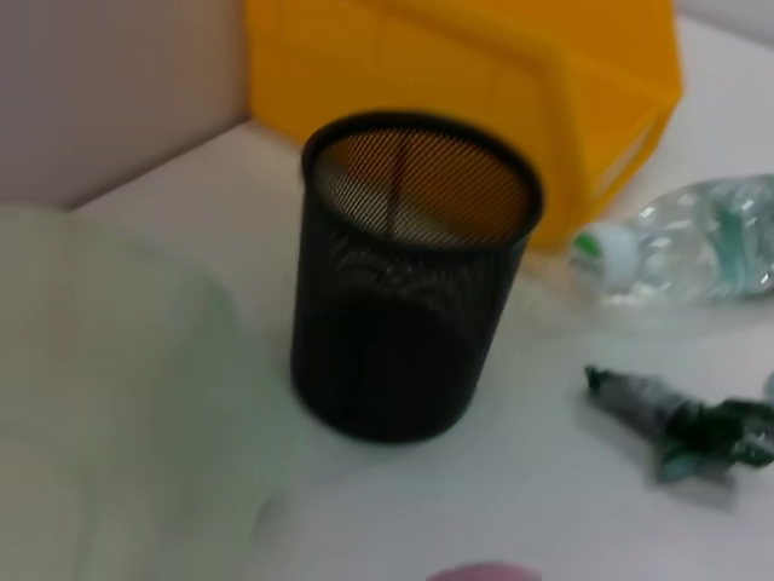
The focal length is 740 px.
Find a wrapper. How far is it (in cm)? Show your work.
Pixel: (685, 419)
Opposite edges: (664, 480), (684, 393)
Size in the image = √((684 − 664)² + (480 − 393)²) = 89 px
Actual size ≈ 3.5 cm
Distance from the camera = focal length × actual size ÷ size in the image = 740 × 3.5 ÷ 89 = 29.1 cm
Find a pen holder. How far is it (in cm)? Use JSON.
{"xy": [399, 301], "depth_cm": 23.4}
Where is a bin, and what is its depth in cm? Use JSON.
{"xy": [484, 73], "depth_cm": 33.6}
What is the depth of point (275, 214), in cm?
38.3
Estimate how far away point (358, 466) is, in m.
0.28
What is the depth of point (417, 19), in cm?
33.9
